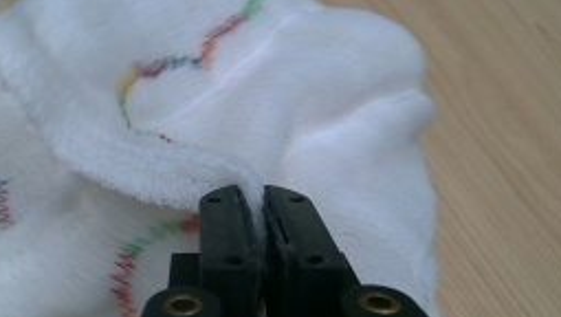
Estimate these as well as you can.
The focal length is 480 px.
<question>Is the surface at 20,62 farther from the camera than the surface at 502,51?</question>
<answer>Nope.</answer>
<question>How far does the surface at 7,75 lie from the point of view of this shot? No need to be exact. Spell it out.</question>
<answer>Thirteen centimetres.</answer>
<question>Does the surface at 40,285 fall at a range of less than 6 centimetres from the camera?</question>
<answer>Nope.</answer>
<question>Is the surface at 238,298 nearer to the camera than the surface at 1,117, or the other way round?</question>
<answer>The surface at 238,298.</answer>
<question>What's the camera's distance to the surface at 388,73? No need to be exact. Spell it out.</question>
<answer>Eighteen centimetres.</answer>
